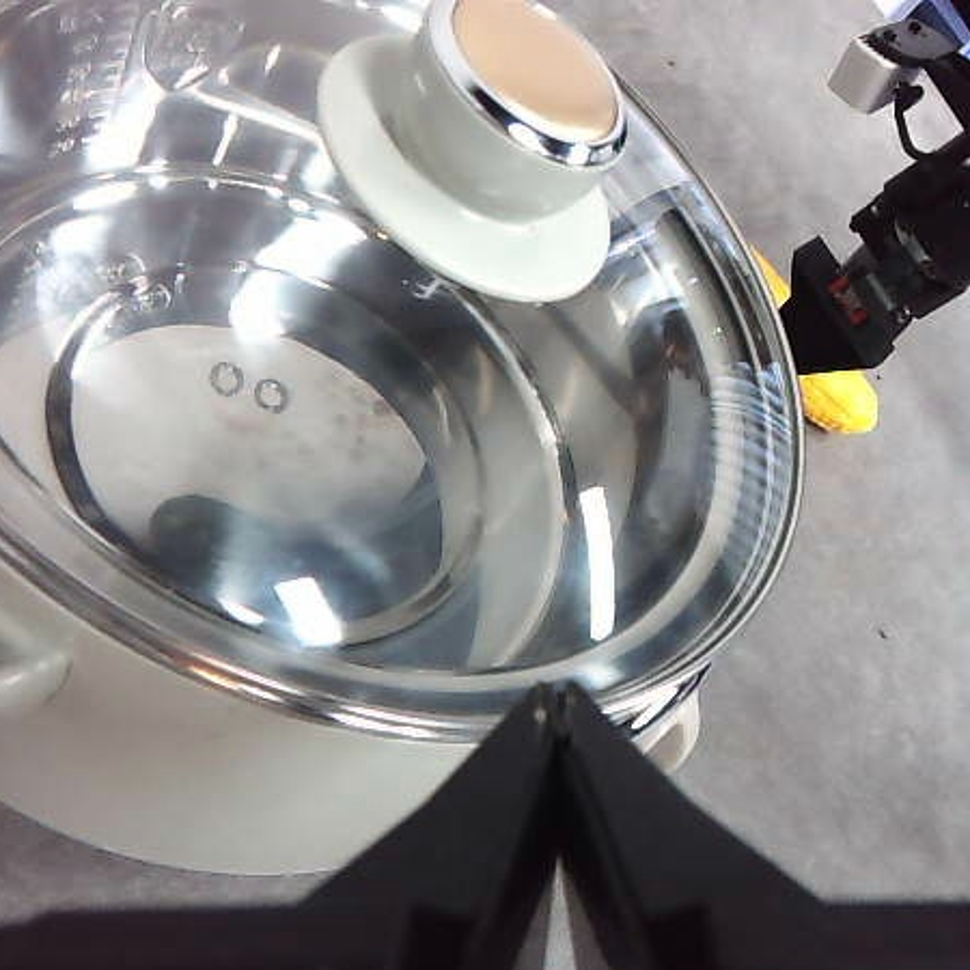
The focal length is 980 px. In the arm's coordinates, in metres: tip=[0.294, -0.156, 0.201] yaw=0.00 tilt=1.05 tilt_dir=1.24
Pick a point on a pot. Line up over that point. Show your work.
Pot: pixel (106, 774)
Spot straight below the gripper: (214, 963)
Offset right in the image ≈ -0.045 m
Offset up in the image ≈ 0.017 m
Image right, in the arm's axes = (cos(yaw), sin(yaw)) = (cos(0.00), sin(0.00)) = (1.000, 0.000)
Image up, in the arm's axes = (-sin(yaw), cos(yaw)) = (0.000, 1.000)
Move = offset right · image right + offset up · image up = -0.045 · (1.000, 0.000) + 0.017 · (0.000, 1.000) = (-0.045, 0.017) m
Goal = tip + move = (0.294, -0.156) + (-0.045, 0.017) = (0.249, -0.139) m
Length of the move = √((-0.045)² + 0.017²) = 0.048 m
Lined up already (within 0.02 m)? 0.048 ≥ 0.02, so no
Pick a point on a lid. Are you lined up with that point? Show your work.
Lid: pixel (283, 391)
Spot straight below the gripper: (214, 963)
Offset right in the image ≈ -0.022 m (as if seen from straight overhead; perspective puts the point's pixel right of the landing spot)
Offset up in the image ≈ 0.159 m
Image right, in the arm's axes = (cos(yaw), sin(yaw)) = (cos(0.00), sin(0.00)) = (1.000, 0.000)
Image up, in the arm's axes = (-sin(yaw), cos(yaw)) = (0.000, 1.000)
Move = offset right · image right + offset up · image up = -0.022 · (1.000, 0.000) + 0.159 · (0.000, 1.000) = (-0.022, 0.159) m
Goal = tip + move = (0.294, -0.156) + (-0.022, 0.159) = (0.272, 0.003) m
Length of the move = √((-0.022)² + 0.159²) = 0.161 m
Lined up (within 0.02 m)? 0.161 ≥ 0.02, so no
